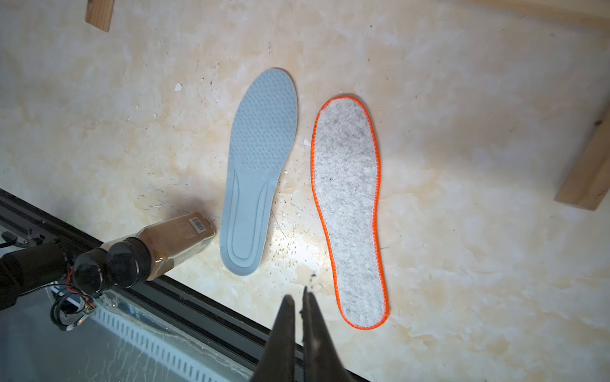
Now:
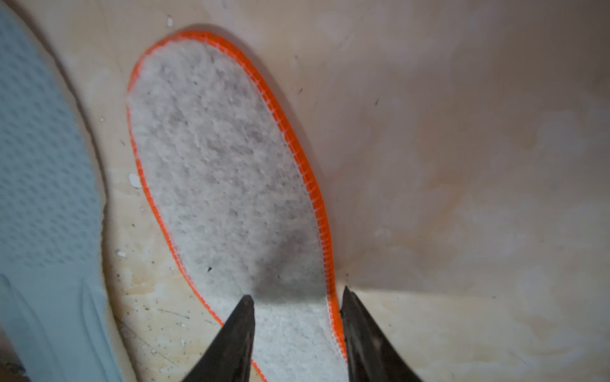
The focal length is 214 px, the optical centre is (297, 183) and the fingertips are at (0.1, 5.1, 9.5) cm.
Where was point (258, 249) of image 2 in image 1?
[350, 177]
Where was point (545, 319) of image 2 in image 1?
[480, 249]
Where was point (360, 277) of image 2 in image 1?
[390, 204]
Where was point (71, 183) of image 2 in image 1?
[283, 137]
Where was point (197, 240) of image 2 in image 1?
[326, 168]
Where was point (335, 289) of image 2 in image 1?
[377, 205]
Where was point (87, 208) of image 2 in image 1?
[285, 147]
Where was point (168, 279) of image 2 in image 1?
[301, 188]
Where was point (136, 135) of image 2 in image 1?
[316, 125]
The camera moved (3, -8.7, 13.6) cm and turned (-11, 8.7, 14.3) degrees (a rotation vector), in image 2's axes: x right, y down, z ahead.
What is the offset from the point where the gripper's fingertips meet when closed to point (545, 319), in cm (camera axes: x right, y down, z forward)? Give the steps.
Same point in image 1: (480, 249)
Lens distortion: small
With the camera's turn undone = (480, 249) rotated by (11, -8.7, -14.3) degrees = (432, 165)
Shift in y = 165 − 319 = -154 px
Pixels from centre = 165 − 183 = -18 px
Depth = (focal length × move down − pixels from centre × move ahead) ÷ shift = (214 × (-8.7) − (-18) × 13.6) ÷ (-154) = (-1861.8 − (-244.8)) ÷ (-154) = -1617 ÷ (-154) = 10.5 cm
Right of the camera ≈ 12.2 cm
Down from the camera ≈ 6.2 cm
Offset = (right, down, depth) − fingertips = (12.2, 6.2, 10.5) − (0.1, 5.1, 9.5) = (12.1, 1.1, 1.0) cm
Would the fingertips close on that exact spot? no
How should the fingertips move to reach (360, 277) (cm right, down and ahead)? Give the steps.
Same point in image 1: (390, 204)
Lens distortion: small
With the camera's turn undone = (390, 204) rotated by (11, -8.7, -14.3) degrees = (352, 144)
Shift in y = 144 − 277 = -133 px
Pixels from centre = 144 − 183 = -39 px
Depth = (focal length × move down − pixels from centre × move ahead) ÷ shift = (214 × (-8.7) − (-39) × 13.6) ÷ (-133) = (-1861.8 − (-530.4)) ÷ (-133) = -1331.4 ÷ (-133) = 10.0 cm
Right of the camera ≈ 3.0 cm
Down from the camera ≈ 4.1 cm
Offset = (right, down, depth) − fingertips = (3.0, 4.1, 10.0) − (0.1, 5.1, 9.5) = (2.9, -1.0, 0.5) cm
Would the fingertips close on that exact spot? maybe
